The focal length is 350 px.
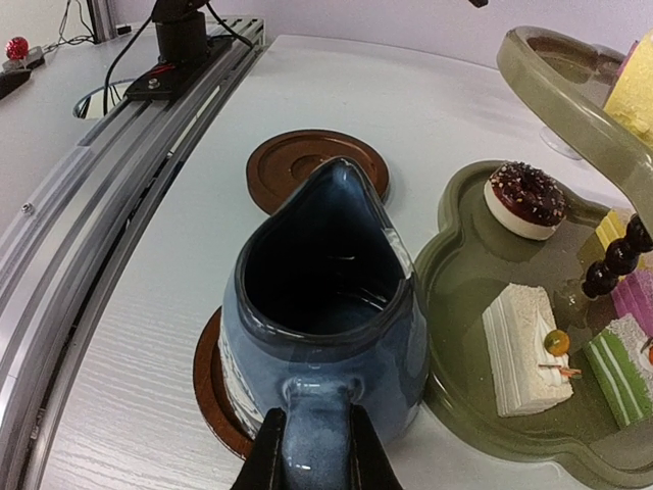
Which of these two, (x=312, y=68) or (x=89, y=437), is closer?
(x=89, y=437)

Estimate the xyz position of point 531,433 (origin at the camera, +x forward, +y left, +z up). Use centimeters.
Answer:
(14.4, -11.1, -9.9)

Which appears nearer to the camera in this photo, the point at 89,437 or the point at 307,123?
the point at 89,437

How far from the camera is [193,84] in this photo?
1.157 feet

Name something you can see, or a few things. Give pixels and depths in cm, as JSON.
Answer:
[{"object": "dark blue cup", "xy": [327, 296], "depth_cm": 15.5}, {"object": "brown coaster", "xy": [209, 381], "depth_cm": 15.8}]

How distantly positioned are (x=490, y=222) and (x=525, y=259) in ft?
0.13

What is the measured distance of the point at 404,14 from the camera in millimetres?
470

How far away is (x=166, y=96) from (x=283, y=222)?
0.30 metres

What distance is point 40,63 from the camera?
0.45 metres

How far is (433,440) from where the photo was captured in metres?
0.15

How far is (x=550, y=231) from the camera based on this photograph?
0.23 m

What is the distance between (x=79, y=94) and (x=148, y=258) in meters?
0.33

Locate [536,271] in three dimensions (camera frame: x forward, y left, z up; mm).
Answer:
(220, -156, -18)

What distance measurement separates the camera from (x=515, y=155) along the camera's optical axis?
32.3 cm

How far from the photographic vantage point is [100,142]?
0.913 ft

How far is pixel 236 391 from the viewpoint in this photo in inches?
4.54

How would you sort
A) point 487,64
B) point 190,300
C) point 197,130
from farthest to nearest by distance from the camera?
point 487,64
point 197,130
point 190,300

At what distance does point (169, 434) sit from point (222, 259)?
0.363 ft
